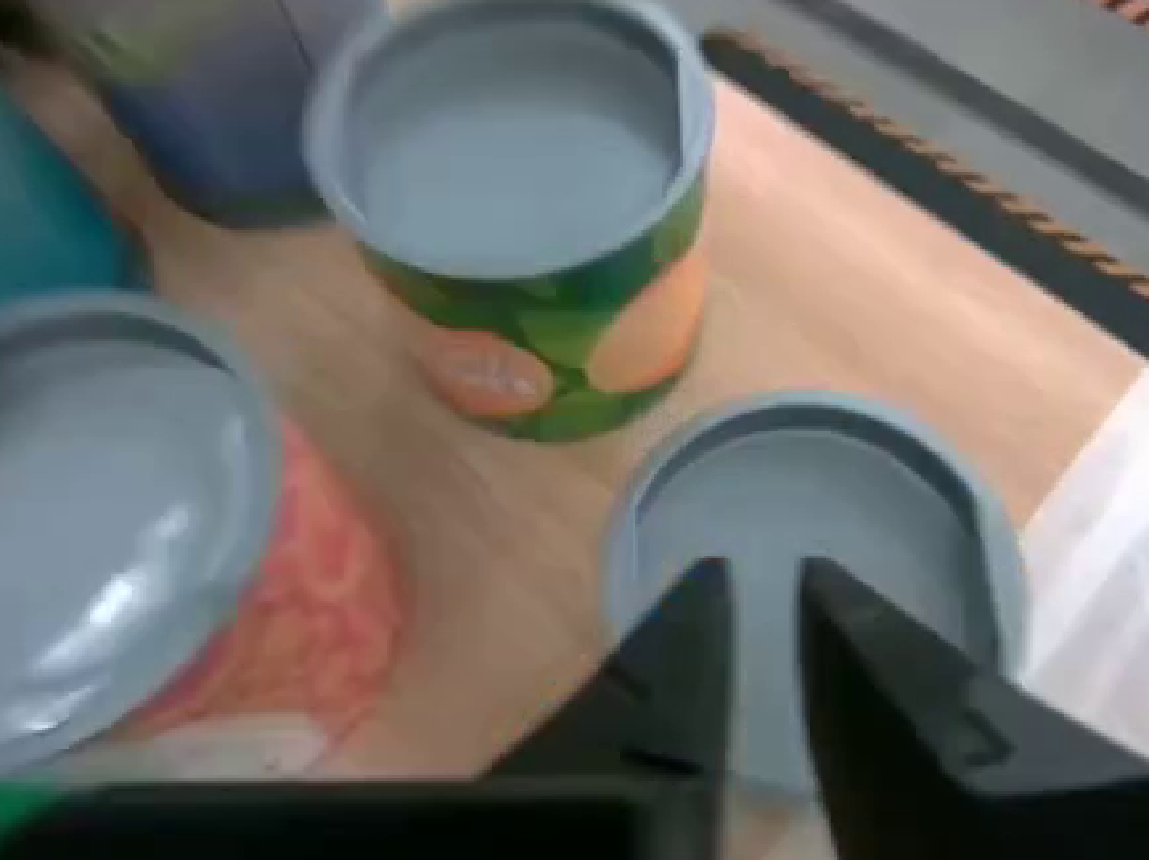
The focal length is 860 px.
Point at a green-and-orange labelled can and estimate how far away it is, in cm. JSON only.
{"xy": [512, 109], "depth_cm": 15.3}
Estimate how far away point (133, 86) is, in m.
0.165
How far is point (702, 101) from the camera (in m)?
0.143
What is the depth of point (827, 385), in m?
0.193
